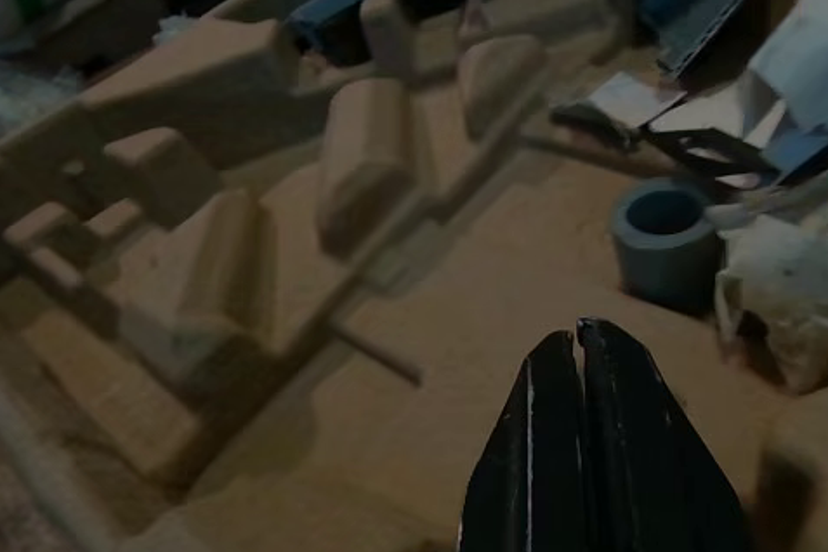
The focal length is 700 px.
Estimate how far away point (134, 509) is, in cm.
14.3
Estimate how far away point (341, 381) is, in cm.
19.7
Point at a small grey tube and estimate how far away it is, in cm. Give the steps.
Location: (669, 242)
Edges: (651, 300), (681, 182)
Span in the image = sqrt((681 - 651)^2 + (300 - 182)^2) = 122 px
Actual span: about 3.1 cm
Depth = focal length * actual span / span in the image = 700 * 3.1 / 122 = 17.8 cm
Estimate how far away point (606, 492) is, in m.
0.07
